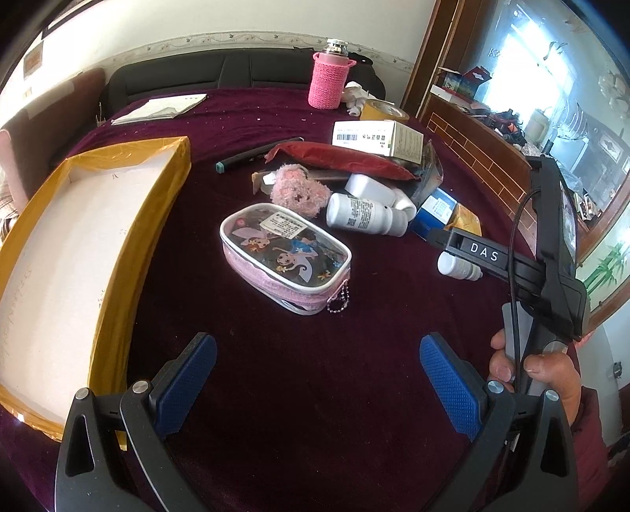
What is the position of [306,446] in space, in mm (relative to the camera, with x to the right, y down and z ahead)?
(-5, 107, 115)

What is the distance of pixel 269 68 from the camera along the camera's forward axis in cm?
103.0

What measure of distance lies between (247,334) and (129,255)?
0.099 meters

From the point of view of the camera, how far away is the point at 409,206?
0.795 ft

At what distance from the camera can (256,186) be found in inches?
9.37

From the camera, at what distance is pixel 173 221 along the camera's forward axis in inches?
7.85

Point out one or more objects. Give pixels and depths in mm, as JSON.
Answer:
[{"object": "pink cartoon pencil case", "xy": [286, 258], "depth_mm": 159}, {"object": "red pouch", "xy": [347, 158], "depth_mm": 228}, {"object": "pink-sleeved flask", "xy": [329, 79], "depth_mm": 416}, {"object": "pink plush", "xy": [299, 191], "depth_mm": 208}]

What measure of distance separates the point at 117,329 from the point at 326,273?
139 mm

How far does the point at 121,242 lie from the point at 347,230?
0.714 feet

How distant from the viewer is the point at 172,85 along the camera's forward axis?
2.980ft

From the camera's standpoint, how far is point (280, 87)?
111.5 centimetres

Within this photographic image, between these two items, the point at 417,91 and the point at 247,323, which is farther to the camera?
the point at 417,91

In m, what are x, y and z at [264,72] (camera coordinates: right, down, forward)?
(-0.294, -1.116, 1.035)

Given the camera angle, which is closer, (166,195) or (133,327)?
(133,327)

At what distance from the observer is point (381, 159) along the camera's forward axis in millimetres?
235

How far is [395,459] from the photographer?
11.5 centimetres

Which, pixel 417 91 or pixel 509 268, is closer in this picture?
pixel 509 268

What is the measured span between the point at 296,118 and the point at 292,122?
0.097 ft
